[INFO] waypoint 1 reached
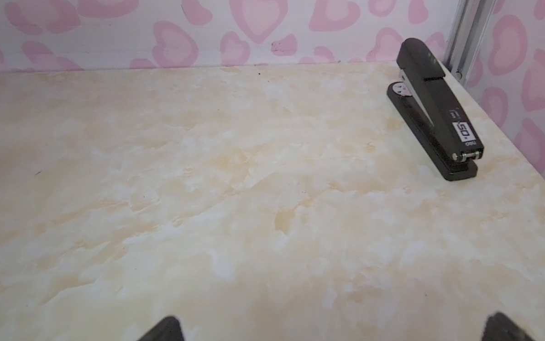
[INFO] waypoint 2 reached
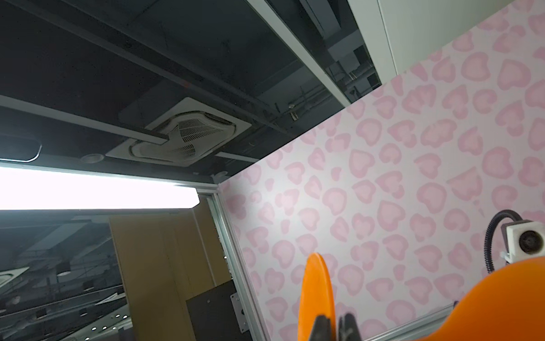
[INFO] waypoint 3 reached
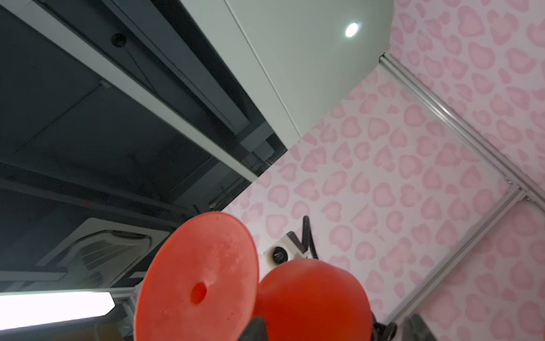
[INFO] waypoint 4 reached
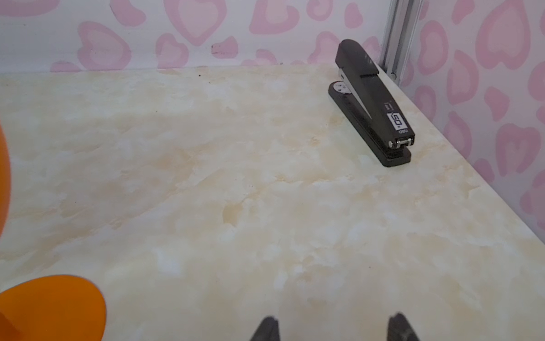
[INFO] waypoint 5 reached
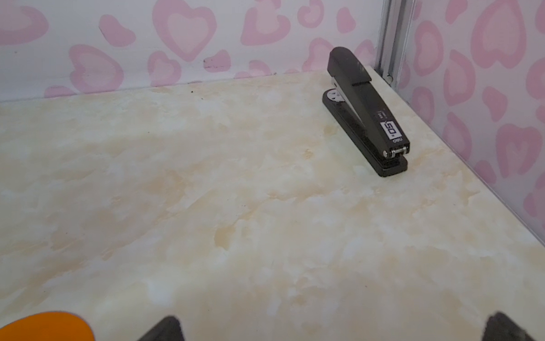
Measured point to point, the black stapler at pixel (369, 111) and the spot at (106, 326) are 24.8 cm apart.
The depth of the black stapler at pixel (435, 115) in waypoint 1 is 25.9 cm.
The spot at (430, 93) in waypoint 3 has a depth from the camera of 86.6 cm.
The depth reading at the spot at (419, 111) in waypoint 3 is 88.8 cm.
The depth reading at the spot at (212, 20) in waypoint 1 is 41.6 cm.
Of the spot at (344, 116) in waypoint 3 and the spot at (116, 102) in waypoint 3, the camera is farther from the spot at (116, 102) in waypoint 3.
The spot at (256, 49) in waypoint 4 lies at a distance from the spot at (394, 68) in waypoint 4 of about 23.0 cm.
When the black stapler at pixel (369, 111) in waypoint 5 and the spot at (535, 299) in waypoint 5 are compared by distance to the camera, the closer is the spot at (535, 299) in waypoint 5.
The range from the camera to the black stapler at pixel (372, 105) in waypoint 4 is 29.4 cm.
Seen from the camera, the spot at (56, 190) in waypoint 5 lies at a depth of 29.6 cm.
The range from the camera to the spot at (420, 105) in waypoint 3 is 89.0 cm.
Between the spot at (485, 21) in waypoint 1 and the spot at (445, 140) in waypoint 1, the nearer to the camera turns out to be the spot at (445, 140) in waypoint 1.
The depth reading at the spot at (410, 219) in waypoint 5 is 24.3 cm.
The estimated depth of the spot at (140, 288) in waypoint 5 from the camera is 22.3 cm.
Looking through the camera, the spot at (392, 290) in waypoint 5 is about 20.2 cm away.
